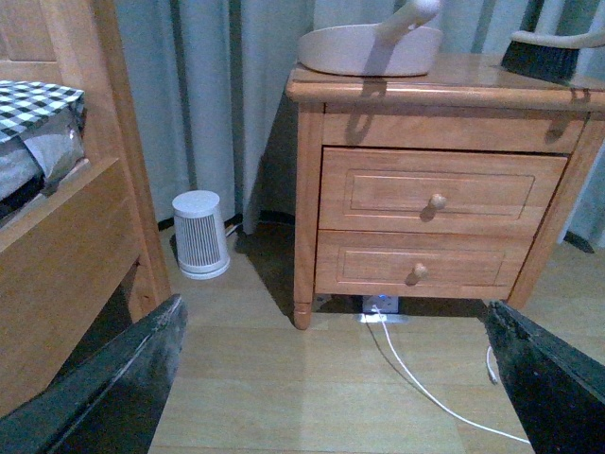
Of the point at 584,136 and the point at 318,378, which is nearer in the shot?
the point at 584,136

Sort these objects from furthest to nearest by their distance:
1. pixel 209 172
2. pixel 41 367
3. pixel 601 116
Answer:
pixel 209 172 → pixel 601 116 → pixel 41 367

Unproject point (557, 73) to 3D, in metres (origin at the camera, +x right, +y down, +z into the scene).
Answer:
(0.397, -0.247, 0.581)

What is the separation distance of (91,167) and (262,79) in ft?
1.577

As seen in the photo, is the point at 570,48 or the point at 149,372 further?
the point at 570,48

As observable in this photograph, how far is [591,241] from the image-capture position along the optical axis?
970 millimetres

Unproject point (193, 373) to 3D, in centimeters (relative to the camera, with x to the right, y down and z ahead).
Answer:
(-20.2, 26.2, 69.9)

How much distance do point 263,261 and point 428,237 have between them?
47.4cm

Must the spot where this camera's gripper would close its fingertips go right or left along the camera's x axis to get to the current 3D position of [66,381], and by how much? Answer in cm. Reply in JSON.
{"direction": "left", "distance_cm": 5.2}

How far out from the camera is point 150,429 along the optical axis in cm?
8.4

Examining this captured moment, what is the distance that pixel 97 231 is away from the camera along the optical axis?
466 millimetres

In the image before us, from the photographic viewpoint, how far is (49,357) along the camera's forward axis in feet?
1.216

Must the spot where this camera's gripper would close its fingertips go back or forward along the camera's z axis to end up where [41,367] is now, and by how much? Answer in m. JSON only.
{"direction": "forward", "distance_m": 0.257}

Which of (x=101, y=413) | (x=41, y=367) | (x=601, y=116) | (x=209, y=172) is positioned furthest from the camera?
(x=209, y=172)

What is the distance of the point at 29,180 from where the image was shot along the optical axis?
0.391 metres

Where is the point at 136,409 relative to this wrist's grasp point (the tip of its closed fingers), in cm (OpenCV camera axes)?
(-4.3, 1.5, -2.5)

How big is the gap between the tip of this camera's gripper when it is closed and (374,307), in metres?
0.745

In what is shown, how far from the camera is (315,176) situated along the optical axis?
1.952ft

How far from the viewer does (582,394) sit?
70 mm

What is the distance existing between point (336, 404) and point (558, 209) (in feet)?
1.621

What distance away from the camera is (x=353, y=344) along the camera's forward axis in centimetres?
76.1

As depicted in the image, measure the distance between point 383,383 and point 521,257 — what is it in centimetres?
33.8

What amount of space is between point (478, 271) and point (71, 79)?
709 millimetres

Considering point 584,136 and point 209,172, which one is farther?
point 209,172

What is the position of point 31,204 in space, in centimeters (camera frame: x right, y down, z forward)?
(-28.0, -2.8, 38.7)

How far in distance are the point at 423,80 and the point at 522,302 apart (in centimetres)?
46.4

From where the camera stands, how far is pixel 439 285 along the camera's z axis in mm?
716
